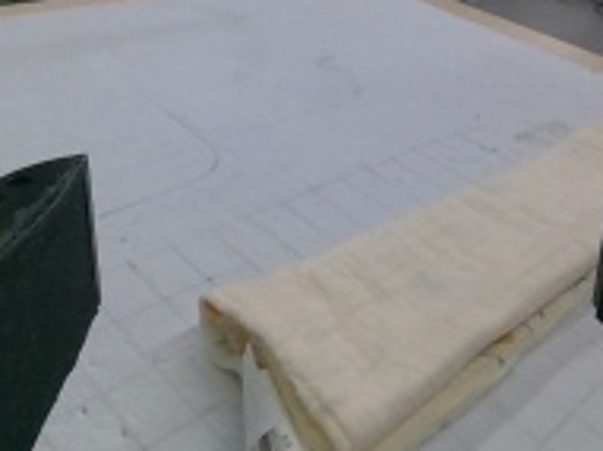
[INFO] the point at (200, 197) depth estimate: 12.1 inches.
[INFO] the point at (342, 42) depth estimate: 19.4 inches.
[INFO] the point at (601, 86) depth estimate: 19.5 inches.
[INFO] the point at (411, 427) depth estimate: 8.3 inches.
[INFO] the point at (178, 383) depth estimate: 8.7 inches.
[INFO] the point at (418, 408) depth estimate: 8.4 inches.
